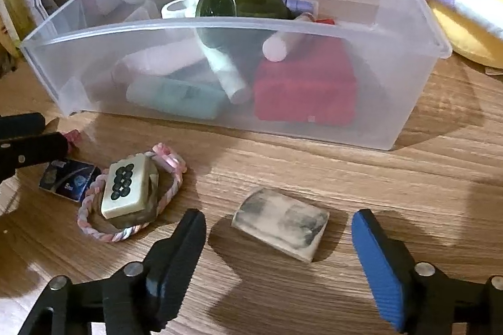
[request] Width of the red box please. In cm, please. Roughly is fine.
[reply] about 5 cm
[request] Farther one, the blue packet or the smudged eraser block?
[reply] the blue packet
[request] Can you estimate how long the smudged eraser block is? In cm, please. Roughly is fine.
[reply] about 4 cm
[request] Which has the larger depth value, the green jar or the mahjong tile?
[reply] the green jar
[request] What's the distance between the smudged eraser block at (282, 223) and the red box at (304, 86)? In cm, please. Roughly is fine.
[reply] about 6 cm
